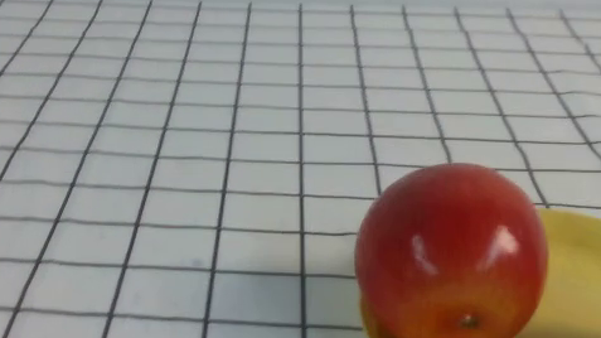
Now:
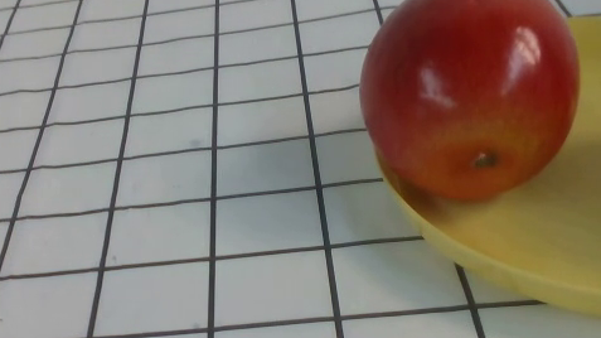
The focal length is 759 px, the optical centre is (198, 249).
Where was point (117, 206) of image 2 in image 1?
[116, 313]
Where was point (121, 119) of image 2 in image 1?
[130, 226]
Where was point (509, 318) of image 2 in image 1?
out of view
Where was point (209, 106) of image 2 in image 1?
[213, 229]
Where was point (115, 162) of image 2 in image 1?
[119, 268]
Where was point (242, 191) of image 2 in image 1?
[234, 318]
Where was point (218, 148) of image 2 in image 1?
[217, 271]
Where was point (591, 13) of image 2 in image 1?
[567, 204]
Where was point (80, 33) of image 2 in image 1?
[103, 134]
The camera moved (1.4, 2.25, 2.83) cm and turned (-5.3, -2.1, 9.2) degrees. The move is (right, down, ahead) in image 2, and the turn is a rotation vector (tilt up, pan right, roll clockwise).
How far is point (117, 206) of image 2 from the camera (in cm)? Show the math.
Match in image 1: (116, 313)
Lens distortion: small
With the camera's turn undone = (116, 313) rotated by (5.3, 2.1, -9.2) degrees = (150, 253)
Shift in y = 253 - 206 = 47 px
Pixels from centre = 253 - 249 = 4 px
Depth = (focal length × move down - pixels from centre × move ahead) / shift = (759 × 2.25 - 4 × 2.83) / 47 = (1707.75 - 11.32) / 47 = 1696.43 / 47 = 36.1 cm
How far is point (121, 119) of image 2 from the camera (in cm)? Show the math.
Match in image 1: (130, 226)
Lens distortion: small
With the camera's turn undone = (130, 226) rotated by (5.3, 2.1, -9.2) degrees = (149, 165)
Shift in y = 165 - 119 = 46 px
Pixels from centre = 165 - 249 = -84 px
Depth = (focal length × move down - pixels from centre × move ahead) / shift = (759 × 2.25 - (-84) × 2.83) / 46 = (1707.75 - (-237.72)) / 46 = 1945.47 / 46 = 42.3 cm
